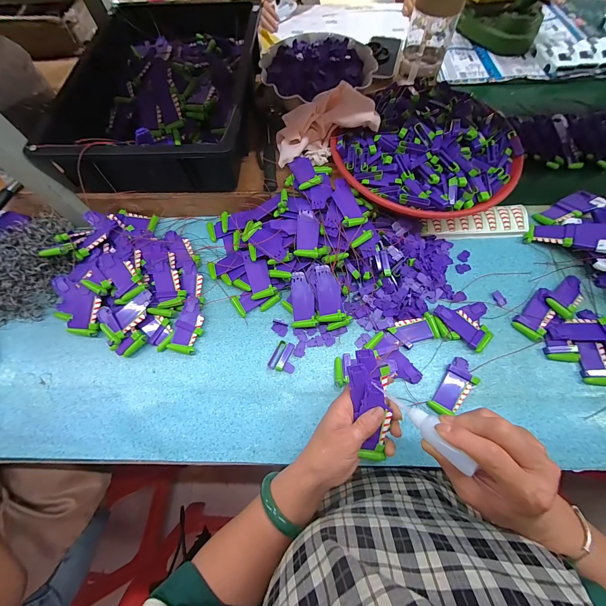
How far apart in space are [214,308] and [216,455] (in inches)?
8.71

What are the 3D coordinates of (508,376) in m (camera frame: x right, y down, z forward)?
(0.309, 0.110, 0.401)

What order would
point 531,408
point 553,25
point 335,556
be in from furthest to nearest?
point 553,25 → point 531,408 → point 335,556

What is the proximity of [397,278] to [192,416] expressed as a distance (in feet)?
1.260

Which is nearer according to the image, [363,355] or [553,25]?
[363,355]

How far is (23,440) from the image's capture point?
38.3 cm

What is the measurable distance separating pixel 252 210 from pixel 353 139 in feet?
0.708

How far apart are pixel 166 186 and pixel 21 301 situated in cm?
30.1

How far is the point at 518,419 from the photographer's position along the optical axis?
14.96 inches

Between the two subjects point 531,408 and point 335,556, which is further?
point 531,408

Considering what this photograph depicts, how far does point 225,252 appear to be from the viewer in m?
0.489

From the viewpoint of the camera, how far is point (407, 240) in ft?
1.445

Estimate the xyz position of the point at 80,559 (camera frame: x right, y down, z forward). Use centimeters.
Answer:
(-43.0, 49.6, 51.5)

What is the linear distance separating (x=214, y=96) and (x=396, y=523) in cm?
69.6

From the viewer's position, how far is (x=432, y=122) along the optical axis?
449mm

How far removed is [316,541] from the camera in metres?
0.236

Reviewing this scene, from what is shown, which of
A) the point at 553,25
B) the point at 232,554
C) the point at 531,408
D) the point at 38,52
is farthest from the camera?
the point at 553,25

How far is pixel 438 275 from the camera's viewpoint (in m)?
0.432

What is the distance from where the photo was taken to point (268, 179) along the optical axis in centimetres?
45.8

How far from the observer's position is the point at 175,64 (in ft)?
1.645

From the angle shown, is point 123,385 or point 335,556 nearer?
point 335,556

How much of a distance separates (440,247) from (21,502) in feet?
2.772

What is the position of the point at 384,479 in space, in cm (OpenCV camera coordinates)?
(11.0, 23.7, 35.8)
